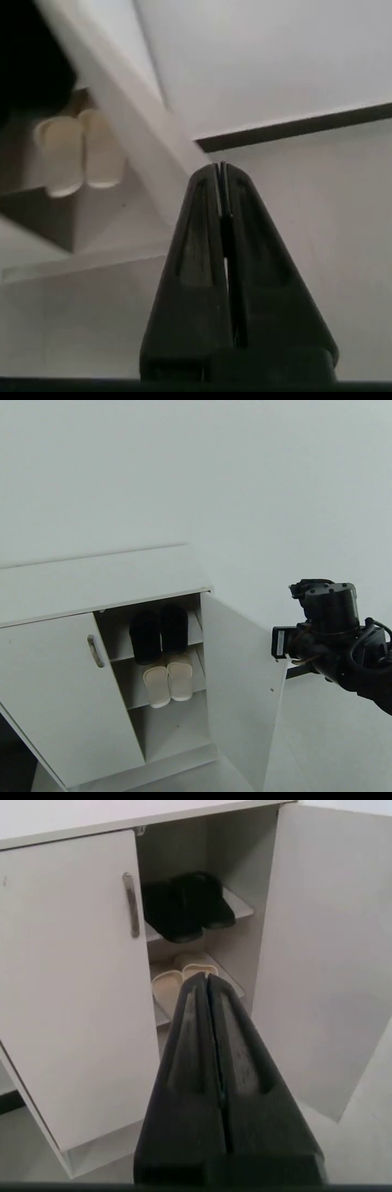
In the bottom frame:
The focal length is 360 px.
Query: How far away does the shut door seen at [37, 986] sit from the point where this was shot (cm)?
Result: It's about 48.1 cm away.
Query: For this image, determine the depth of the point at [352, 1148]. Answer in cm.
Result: It's 90.6 cm away.
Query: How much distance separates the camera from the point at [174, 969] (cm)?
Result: It's 84.7 cm away.
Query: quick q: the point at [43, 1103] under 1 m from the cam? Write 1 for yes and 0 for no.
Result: 1
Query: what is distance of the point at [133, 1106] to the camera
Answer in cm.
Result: Roughly 73.9 cm.
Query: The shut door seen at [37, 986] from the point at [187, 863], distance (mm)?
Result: That's roughly 442 mm.
